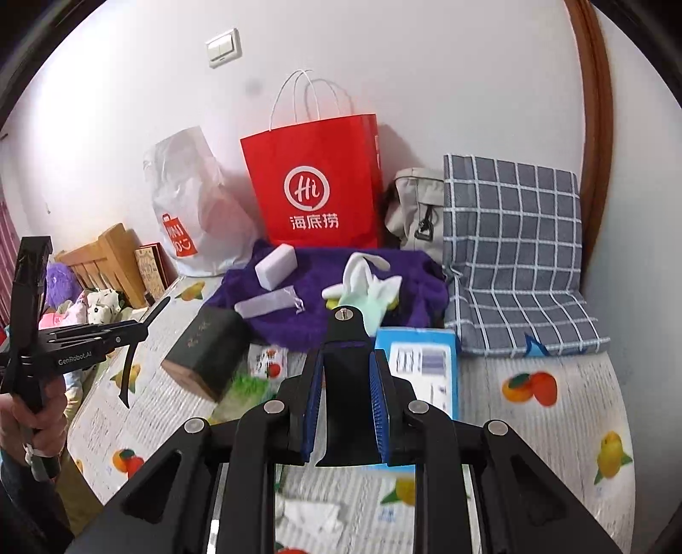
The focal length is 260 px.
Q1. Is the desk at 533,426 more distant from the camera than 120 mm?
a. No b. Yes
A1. b

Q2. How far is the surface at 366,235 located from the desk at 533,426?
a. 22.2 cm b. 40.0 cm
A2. b

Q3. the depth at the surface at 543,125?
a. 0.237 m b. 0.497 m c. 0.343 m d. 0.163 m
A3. c

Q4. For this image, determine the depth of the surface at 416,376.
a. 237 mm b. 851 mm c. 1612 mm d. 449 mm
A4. a

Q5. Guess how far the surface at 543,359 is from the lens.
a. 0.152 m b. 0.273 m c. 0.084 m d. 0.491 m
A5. b

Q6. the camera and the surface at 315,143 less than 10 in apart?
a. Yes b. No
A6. b

